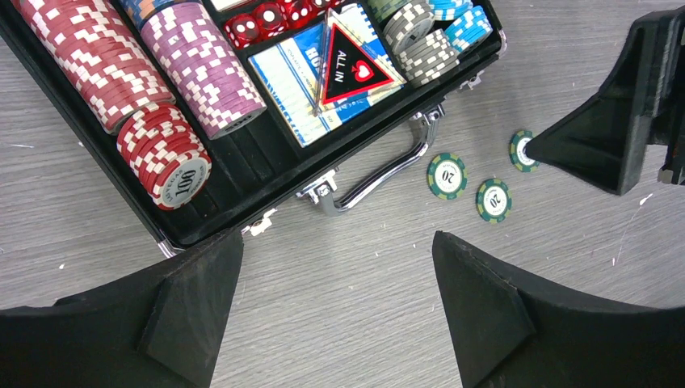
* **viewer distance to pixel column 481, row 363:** 9.9 cm
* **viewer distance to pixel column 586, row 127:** 22.4 cm
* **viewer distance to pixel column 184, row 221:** 20.8 cm
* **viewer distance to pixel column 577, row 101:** 36.1 cm
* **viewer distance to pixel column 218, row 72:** 19.1 cm
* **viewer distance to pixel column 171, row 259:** 10.7 cm
